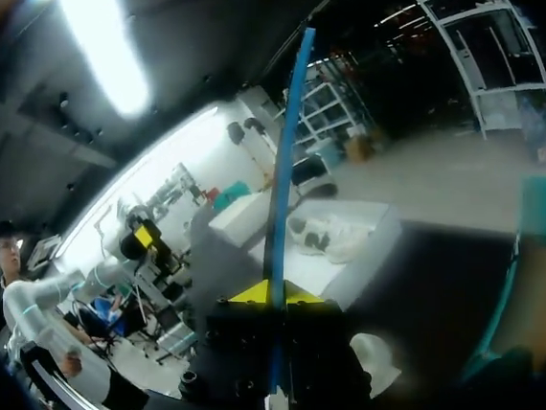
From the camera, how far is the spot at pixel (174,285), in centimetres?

about 206.1 centimetres

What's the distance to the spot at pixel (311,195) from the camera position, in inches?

about 62.2 inches

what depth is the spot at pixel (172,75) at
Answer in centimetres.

about 296.8 centimetres

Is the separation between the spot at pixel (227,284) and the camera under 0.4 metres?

no

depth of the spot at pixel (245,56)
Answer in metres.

about 3.442 metres

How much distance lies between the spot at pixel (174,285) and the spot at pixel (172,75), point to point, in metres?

about 3.654 metres

